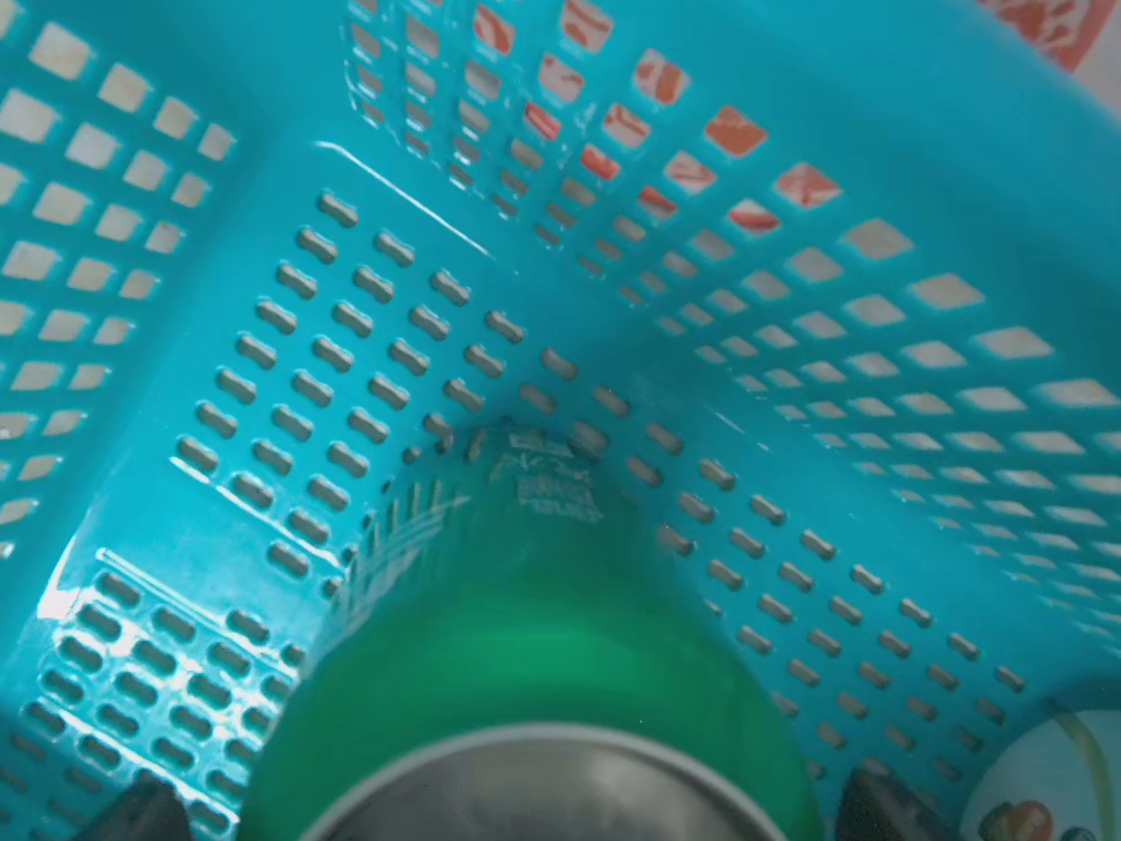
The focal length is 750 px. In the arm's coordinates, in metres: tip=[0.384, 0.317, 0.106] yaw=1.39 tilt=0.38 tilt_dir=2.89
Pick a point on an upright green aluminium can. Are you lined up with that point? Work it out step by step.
Upright green aluminium can: pixel (539, 661)
Spot straight below the gripper: (520, 787)
Offset right in the image ≈ 0.002 m
Offset up in the image ≈ 0.025 m
Image right, in the arm's axes = (cos(yaw), sin(yaw)) = (cos(1.39), sin(1.39)) = (0.180, 0.984)
Image up, in the arm's axes = (-sin(yaw), cos(yaw)) = (-0.984, 0.180)
Move = offset right × image right + offset up × image up = 0.002 × (0.180, 0.984) + 0.025 × (-0.984, 0.180) = (-0.024, 0.006) m
Target = tip + move = (0.384, 0.317) + (-0.024, 0.006) = (0.360, 0.323) m
Length of the move = √((-0.024)² + 0.006²) = 0.025 m
Lined up (within 0.02 m)? 0.025 ≥ 0.02, so no
